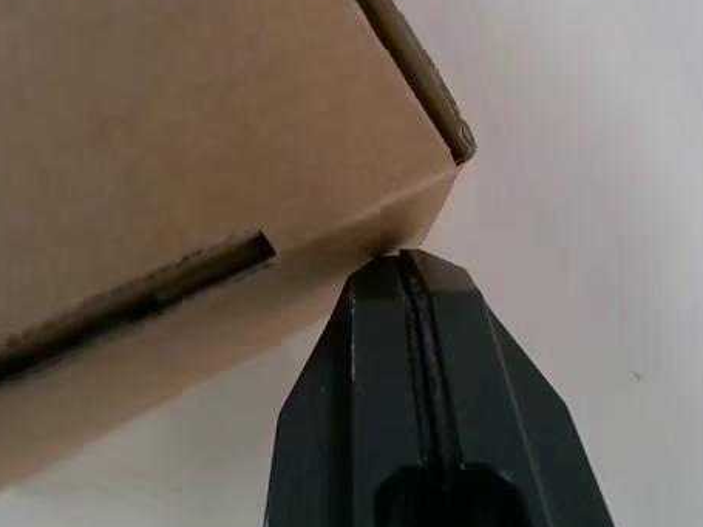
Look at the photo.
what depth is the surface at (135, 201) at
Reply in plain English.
In camera coordinates, the surface at (135, 201) has a depth of 7 centimetres.
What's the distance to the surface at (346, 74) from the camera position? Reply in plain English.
The camera sees the surface at (346, 74) at a depth of 8 centimetres.
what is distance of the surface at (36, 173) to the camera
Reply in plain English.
Looking through the camera, the surface at (36, 173) is about 7 centimetres away.
